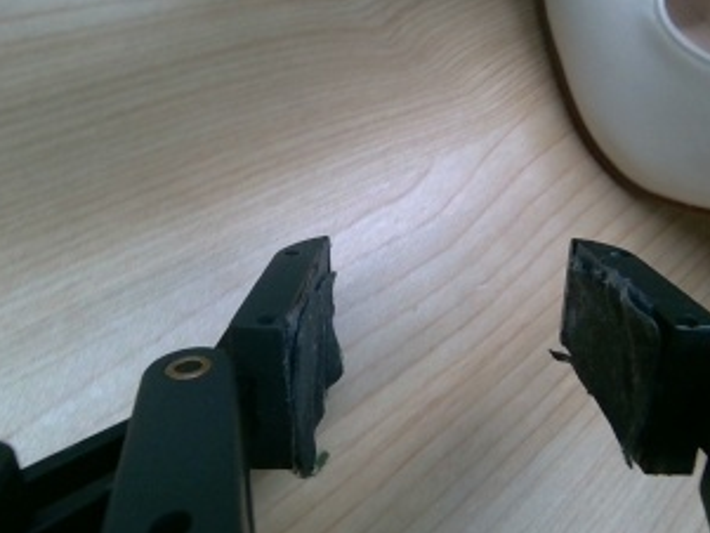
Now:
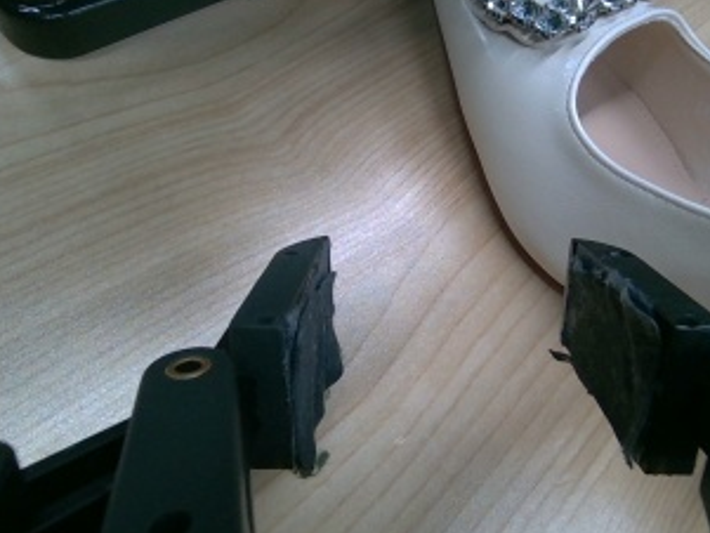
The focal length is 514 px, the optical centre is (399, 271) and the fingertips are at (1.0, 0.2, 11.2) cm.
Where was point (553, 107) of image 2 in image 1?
[640, 3]
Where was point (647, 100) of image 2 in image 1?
out of view
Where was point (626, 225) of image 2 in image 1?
[702, 107]
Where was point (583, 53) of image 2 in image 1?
out of view
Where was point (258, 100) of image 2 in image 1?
out of view
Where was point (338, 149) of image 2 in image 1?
[432, 43]
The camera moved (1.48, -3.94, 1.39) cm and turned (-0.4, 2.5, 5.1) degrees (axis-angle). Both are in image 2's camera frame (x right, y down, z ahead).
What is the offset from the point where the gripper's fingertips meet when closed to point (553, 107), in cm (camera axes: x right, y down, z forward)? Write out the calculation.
In image 1: (640, 3)
Lens distortion: small
With the camera's turn undone = (640, 3) rotated by (0.4, -2.5, -5.1) degrees = (590, -16)
Parallax in y = -16 − 107 = -123 px
Pixels from centre = -16 − 271 = -287 px
Depth = (focal length × move down − pixels from centre × move ahead) / parallax = (514 × (-3.94) − (-287) × 1.39) / (-123) = (-2025.16 − (-398.93)) / (-123) = -1626.23 / (-123) = 13.2 cm
Right of the camera = (x − centre x) × depth / focal length = (553 − 399) × 13.2 / 514 = 4.0 cm
Down from the camera = (y − centre y) × depth / focal length = (107 − 271) × 13.2 / 514 = -4.2 cm
From the fingertips = (right, down, depth) − fingertips = (4.0, -4.2, 13.2) − (1.0, 0.2, 11.2) = (3.0, -4.4, 2.0) cm
Between the fingers? no
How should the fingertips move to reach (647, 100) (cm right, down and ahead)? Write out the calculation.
In image 1: out of view, so can't triangulate
Depth ≈ 17.3 cm
Right of the camera = (x − centre x) × depth / focal length = (647 − 399) × 17.3 / 514 = 8.3 cm
Down from the camera = (y − centre y) × depth / focal length = (100 − 271) × 17.3 / 514 = -5.8 cm
From the fingertips = (right, down, depth) − fingertips = (8.3, -5.8, 17.3) − (1.0, 0.2, 11.2) = (7.3, -6.0, 6.1) cm
Between the fingers? no
